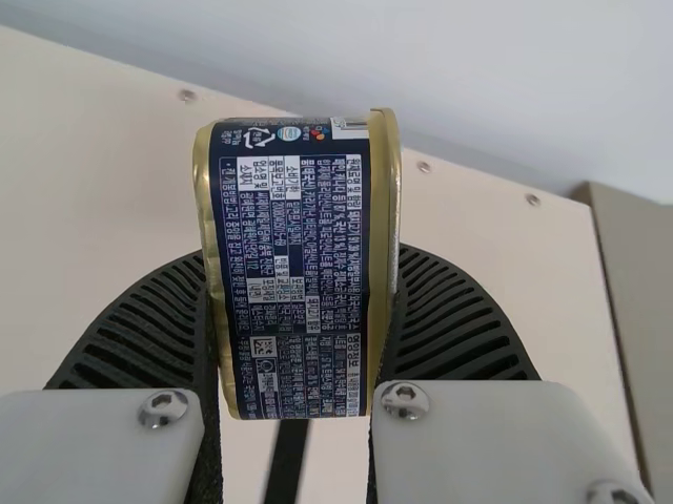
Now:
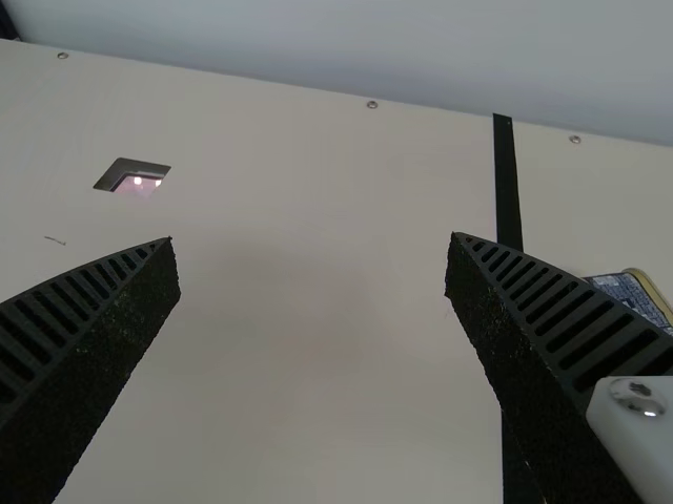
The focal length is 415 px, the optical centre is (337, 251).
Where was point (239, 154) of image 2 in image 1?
out of view
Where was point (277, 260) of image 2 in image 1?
out of view
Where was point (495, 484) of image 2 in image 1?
out of view
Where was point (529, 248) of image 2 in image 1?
hidden
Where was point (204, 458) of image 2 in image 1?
out of view
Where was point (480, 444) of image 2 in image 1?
out of view
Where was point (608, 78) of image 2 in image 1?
[461, 92]
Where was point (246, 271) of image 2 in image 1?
out of view
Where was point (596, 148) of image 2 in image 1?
[437, 175]
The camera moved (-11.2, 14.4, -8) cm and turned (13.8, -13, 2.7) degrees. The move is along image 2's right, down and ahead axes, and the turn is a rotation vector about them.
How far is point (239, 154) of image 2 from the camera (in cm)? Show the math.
In image 1: out of view, so can't triangulate
Estimated depth: about 46.2 cm
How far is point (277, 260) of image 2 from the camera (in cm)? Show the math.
In image 1: out of view, so can't triangulate
Estimated depth: about 37.4 cm
